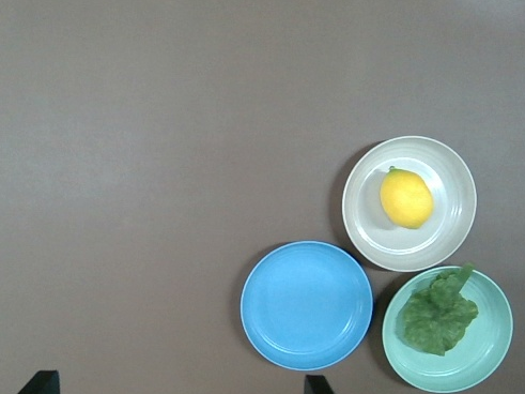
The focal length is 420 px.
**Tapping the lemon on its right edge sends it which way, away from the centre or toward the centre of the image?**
toward the centre

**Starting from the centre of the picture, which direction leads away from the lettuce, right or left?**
left

